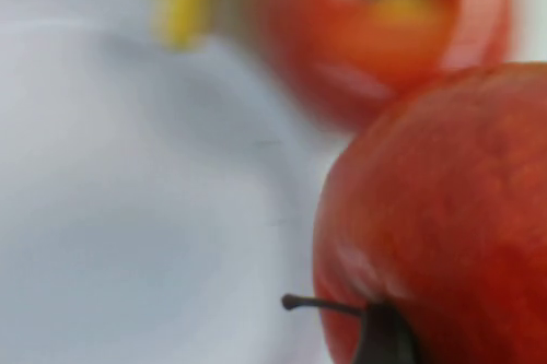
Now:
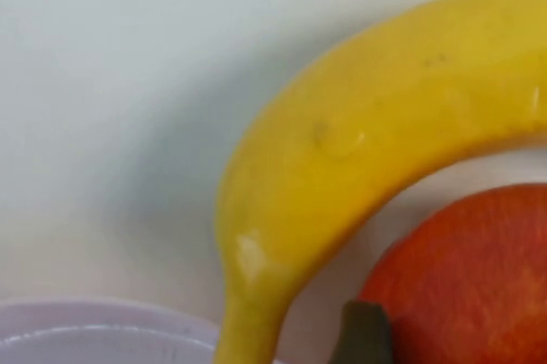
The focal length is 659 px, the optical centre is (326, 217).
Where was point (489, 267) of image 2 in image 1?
out of view
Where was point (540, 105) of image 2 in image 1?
out of view
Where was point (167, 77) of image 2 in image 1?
out of view
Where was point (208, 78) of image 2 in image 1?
out of view
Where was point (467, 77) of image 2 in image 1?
out of view
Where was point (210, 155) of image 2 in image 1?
out of view
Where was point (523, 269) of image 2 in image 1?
out of view
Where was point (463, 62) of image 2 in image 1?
out of view
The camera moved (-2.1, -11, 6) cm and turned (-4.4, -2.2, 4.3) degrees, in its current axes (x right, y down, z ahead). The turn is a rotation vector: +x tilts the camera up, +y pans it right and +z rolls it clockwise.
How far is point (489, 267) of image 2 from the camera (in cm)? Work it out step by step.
In image 1: out of view, so can't triangulate
Estimated depth ≈ 10.6 cm
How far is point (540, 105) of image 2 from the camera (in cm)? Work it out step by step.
In image 1: out of view, so can't triangulate
Estimated depth ≈ 12.7 cm
